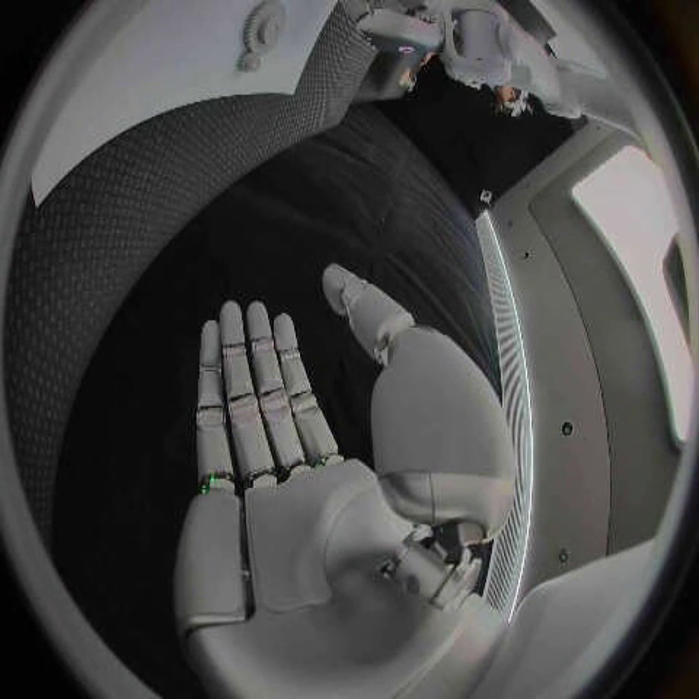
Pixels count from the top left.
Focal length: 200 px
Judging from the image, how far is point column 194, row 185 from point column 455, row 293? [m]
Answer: 1.62
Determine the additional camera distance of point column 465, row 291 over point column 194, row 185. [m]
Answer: 1.33
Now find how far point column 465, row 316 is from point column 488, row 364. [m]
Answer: 0.41
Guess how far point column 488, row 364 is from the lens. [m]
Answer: 1.41
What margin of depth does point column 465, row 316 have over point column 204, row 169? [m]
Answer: 1.20
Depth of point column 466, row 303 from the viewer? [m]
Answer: 1.46
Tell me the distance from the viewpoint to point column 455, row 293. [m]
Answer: 1.38
